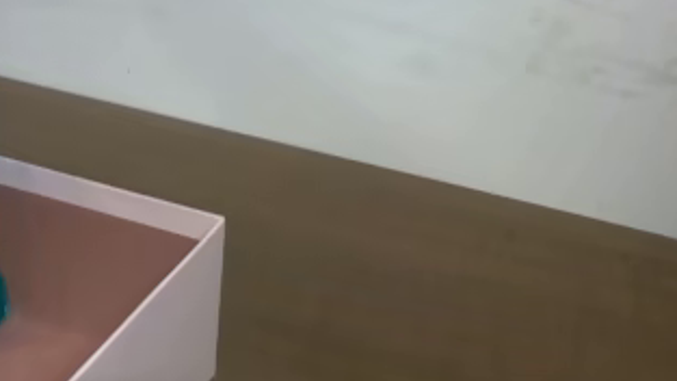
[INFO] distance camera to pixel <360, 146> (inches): 25.2
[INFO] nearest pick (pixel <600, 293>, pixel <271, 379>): pixel <271, 379>
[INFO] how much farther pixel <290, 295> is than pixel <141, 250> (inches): 4.2
